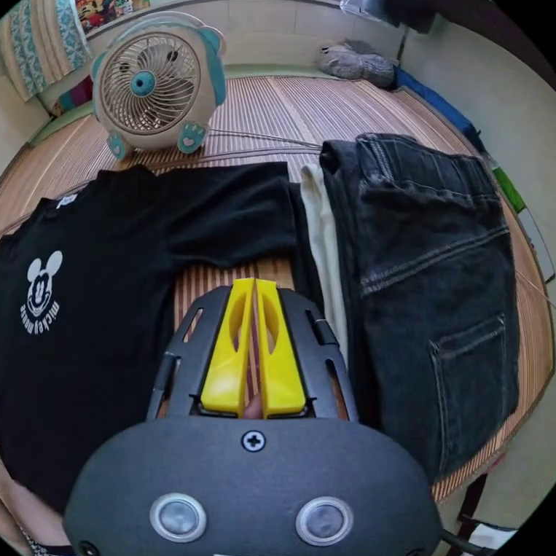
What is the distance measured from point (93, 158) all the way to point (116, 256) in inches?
16.91

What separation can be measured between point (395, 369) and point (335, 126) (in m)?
0.596

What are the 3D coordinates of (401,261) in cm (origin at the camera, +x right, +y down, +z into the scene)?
(10.9, -1.4, 16.3)

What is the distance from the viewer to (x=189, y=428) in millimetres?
42

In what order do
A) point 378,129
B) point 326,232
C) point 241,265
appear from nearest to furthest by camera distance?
point 326,232 < point 241,265 < point 378,129

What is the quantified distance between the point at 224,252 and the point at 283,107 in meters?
0.550

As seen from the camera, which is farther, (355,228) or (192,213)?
(192,213)

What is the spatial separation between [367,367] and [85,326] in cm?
36.2

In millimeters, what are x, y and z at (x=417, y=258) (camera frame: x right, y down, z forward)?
(133, -19, 170)

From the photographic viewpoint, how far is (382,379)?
0.122 meters

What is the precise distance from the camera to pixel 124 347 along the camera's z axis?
211 millimetres

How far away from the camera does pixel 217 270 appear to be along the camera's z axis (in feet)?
0.892

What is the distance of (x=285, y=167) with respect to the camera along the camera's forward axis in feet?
1.134

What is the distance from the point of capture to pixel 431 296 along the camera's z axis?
0.163 metres

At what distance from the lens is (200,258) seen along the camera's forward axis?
10.38 inches

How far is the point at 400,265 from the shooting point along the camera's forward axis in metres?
0.162

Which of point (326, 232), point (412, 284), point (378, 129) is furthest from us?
point (378, 129)

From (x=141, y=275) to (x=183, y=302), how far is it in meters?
0.080

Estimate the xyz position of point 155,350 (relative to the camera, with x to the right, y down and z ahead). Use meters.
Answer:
(-0.153, 0.092, 0.218)

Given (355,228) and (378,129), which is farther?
(378,129)

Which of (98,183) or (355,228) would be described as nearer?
(355,228)

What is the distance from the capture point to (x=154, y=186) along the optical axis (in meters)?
0.312

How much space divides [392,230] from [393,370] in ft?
0.378
